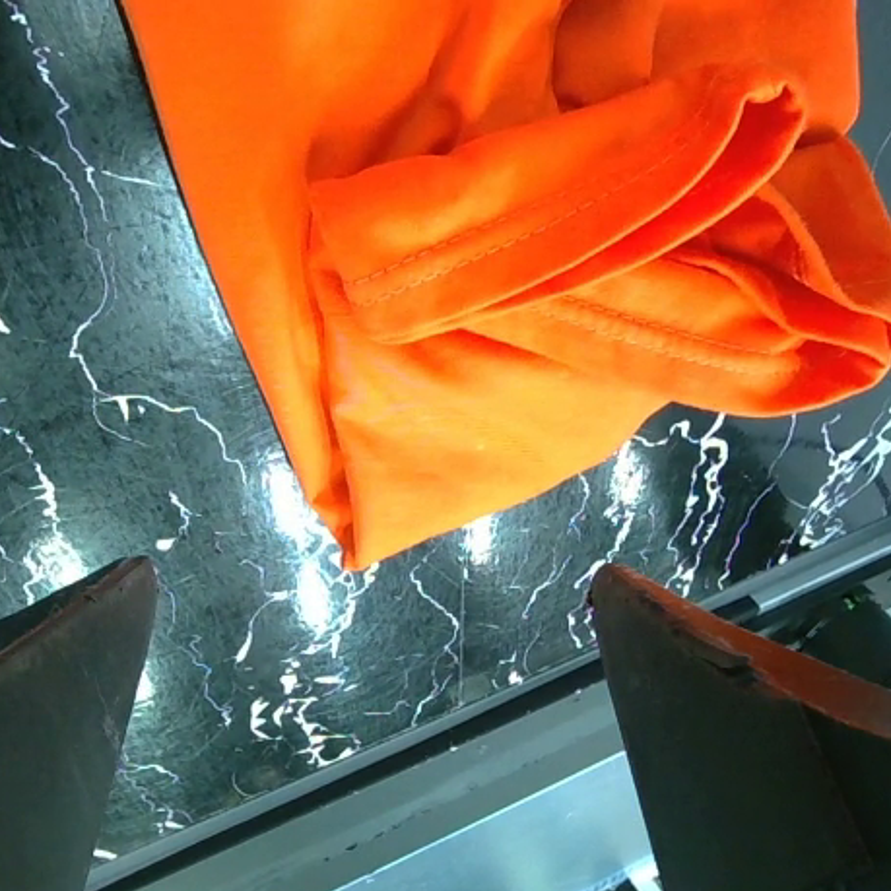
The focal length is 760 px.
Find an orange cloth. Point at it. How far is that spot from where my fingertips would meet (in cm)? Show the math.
Where the fingertips would meet: pixel (375, 571), depth ~ 14.9 cm
Orange cloth: pixel (501, 228), depth ~ 17.7 cm
Forward = object depth - fingertip depth = 17.7 - 14.9 = 2.8 cm
Right of the fingertips ~ 2.9 cm
Down from the fingertips ~ -7.7 cm
Distance = sqrt(forward**2 + right**2 + down**2) = sqrt(2.8**2 + 2.9**2 + (-7.7)**2) = 8.7 cm
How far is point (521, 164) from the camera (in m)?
0.172
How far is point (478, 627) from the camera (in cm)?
37.0
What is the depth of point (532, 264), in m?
0.177
